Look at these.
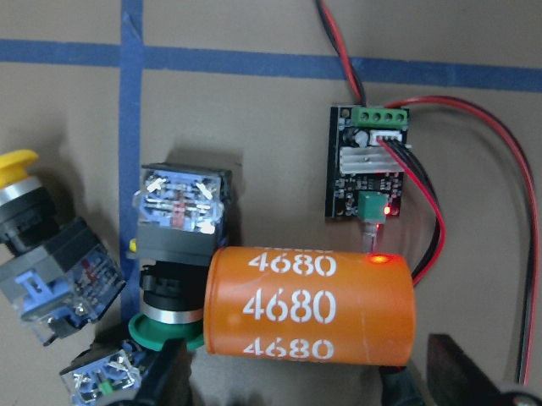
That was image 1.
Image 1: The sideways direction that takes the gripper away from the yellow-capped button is right.
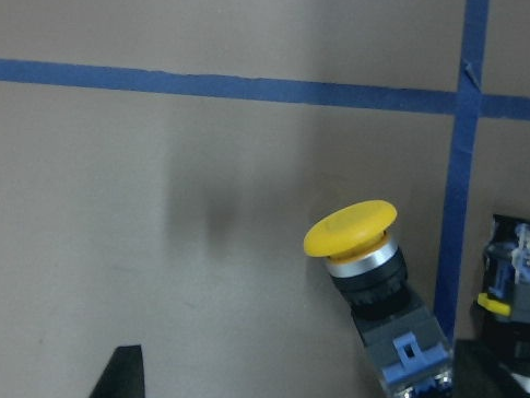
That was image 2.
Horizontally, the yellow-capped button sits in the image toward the right.
